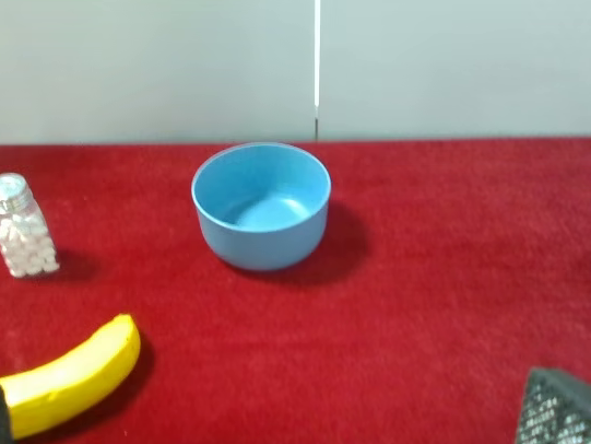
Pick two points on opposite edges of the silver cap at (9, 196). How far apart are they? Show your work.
True size ≈ 3.2 cm
Edge pixels: (3, 173), (13, 212)
Apparent size = √((13 − 3)² + (212 − 173)²) = 40 px
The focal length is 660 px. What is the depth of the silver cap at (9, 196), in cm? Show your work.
Distance from the camera = focal length × true size / apparent size = 660 × 3.2 / 40 = 52.8 cm
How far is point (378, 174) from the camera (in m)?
0.626
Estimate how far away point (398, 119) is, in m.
0.666
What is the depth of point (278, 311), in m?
0.510
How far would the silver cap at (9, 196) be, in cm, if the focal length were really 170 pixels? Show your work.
Distance from the camera = focal length × true size / apparent size = 170 × 3.2 / 40 = 13.6 cm
